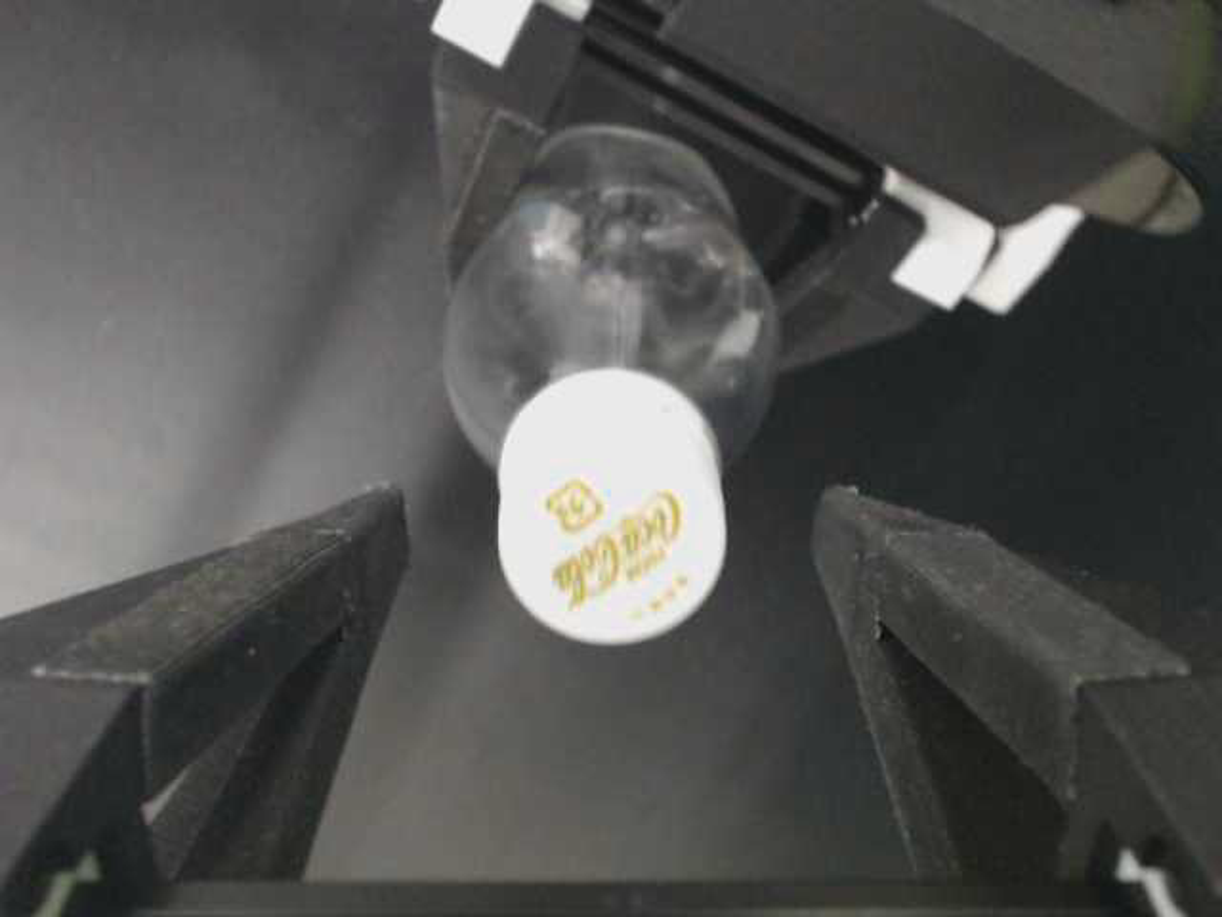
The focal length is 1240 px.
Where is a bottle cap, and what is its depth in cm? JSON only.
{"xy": [613, 511], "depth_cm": 16.9}
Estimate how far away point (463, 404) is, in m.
0.246
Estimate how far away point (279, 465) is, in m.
0.381
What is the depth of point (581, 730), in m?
0.413
